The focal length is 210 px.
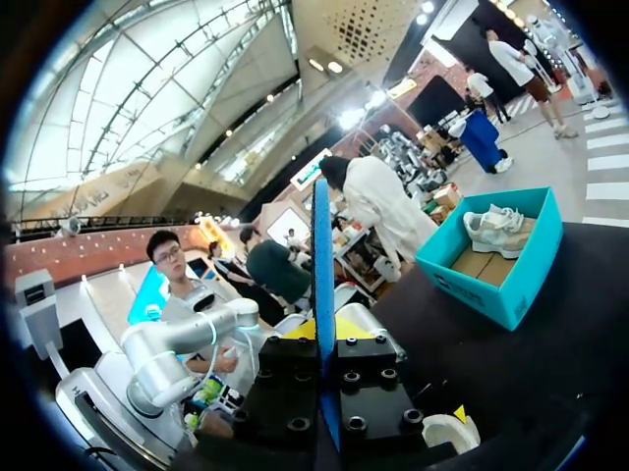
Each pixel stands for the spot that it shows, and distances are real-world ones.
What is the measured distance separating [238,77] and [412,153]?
444.1cm

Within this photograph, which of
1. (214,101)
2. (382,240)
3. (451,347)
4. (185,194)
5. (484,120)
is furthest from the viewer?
(185,194)

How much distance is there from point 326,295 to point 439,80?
24.136ft

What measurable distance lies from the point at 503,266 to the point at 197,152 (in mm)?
6213

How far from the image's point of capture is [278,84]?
463.5 cm

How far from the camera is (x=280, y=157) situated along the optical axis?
660.6cm

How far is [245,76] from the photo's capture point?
11.605 ft

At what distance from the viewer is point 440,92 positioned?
4394 mm

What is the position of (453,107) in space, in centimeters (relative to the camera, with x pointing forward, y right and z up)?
(443.5, 378.9, 406.6)

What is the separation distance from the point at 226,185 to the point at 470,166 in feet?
22.872

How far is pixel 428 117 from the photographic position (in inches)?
191.82

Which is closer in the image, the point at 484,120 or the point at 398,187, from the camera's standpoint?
the point at 398,187

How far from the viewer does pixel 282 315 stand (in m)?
2.662

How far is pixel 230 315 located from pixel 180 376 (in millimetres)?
292

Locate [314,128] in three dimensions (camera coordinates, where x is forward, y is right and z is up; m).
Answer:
(6.395, -0.499, 3.927)

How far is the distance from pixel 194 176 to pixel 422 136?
630.1cm

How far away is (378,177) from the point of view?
121.6 centimetres

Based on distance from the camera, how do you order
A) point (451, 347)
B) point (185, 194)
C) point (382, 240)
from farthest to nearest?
point (185, 194)
point (382, 240)
point (451, 347)

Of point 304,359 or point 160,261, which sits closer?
point 304,359

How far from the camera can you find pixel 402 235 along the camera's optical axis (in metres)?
1.320

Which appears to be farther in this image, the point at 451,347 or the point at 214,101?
the point at 214,101

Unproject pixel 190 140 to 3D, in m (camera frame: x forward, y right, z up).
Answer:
(3.951, -3.524, 2.569)

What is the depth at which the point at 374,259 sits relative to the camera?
2917mm
